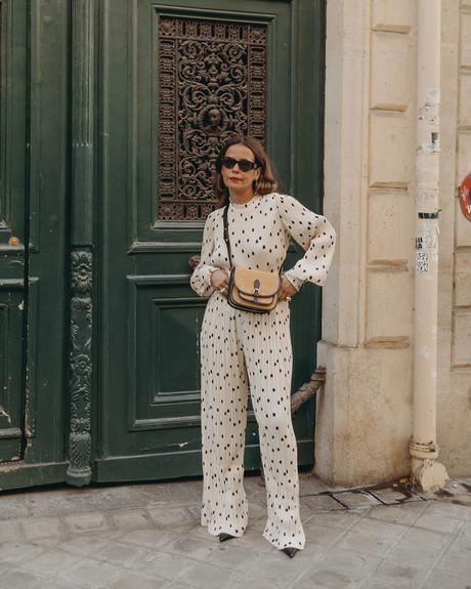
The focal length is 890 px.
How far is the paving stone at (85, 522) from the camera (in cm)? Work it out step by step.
Opposite edges: (65, 524), (106, 520)
Physical span ≈ 21.2 cm
Span in the image = √((106 − 65)² + (524 − 520)²) = 41 px
Depth = focal length × physical span ÷ span in the image = 890 × 21.2 ÷ 41 = 460.2 cm
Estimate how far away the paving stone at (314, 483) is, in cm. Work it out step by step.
Opposite edges: (299, 488), (334, 488)
Physical span ≈ 20.9 cm
Span in the image = 334 − 299 = 35 px
Depth = focal length × physical span ÷ span in the image = 890 × 20.9 ÷ 35 = 531.5 cm
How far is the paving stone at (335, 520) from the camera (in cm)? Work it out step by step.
Opposite edges: (304, 520), (360, 518)
Physical span ≈ 29.4 cm
Span in the image = √((360 − 304)² + (520 − 518)²) = 56 px
Depth = focal length × physical span ÷ span in the image = 890 × 29.4 ÷ 56 = 467.2 cm
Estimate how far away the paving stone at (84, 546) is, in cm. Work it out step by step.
Opposite edges: (58, 549), (110, 542)
Physical span ≈ 24.8 cm
Span in the image = √((110 − 58)² + (549 − 542)²) = 52 px
Depth = focal length × physical span ÷ span in the image = 890 × 24.8 ÷ 52 = 424.5 cm
